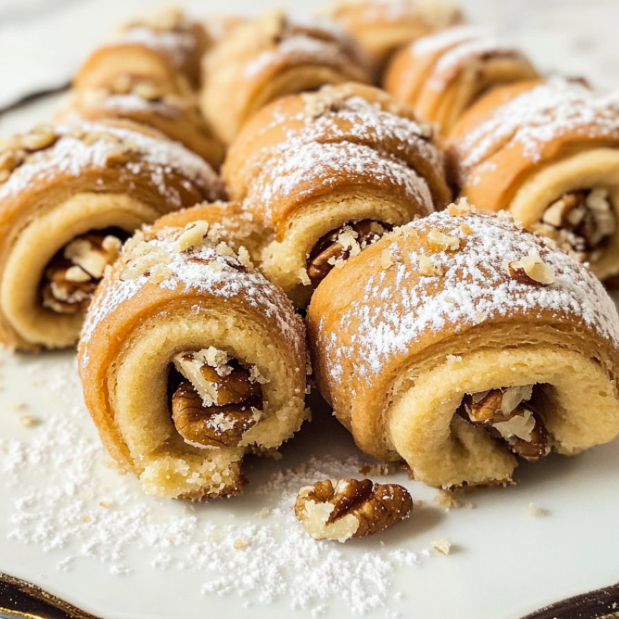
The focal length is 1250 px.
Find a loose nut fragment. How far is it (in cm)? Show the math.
Location: (350, 508)
Edge pixels: (295, 512), (411, 504)
Apparent size = √((411 - 295)² + (512 - 504)²) = 116 px
Physical size ≈ 2.1 cm
Depth = focal length × physical size / apparent size = 1250 × 2.1 / 116 = 22.6 cm
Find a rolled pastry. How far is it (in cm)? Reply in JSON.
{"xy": [469, 348], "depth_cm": 22.0}
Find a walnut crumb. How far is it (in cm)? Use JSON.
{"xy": [531, 271], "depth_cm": 22.2}
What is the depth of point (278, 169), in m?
0.255
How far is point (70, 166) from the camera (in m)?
0.262
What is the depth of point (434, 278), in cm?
22.5
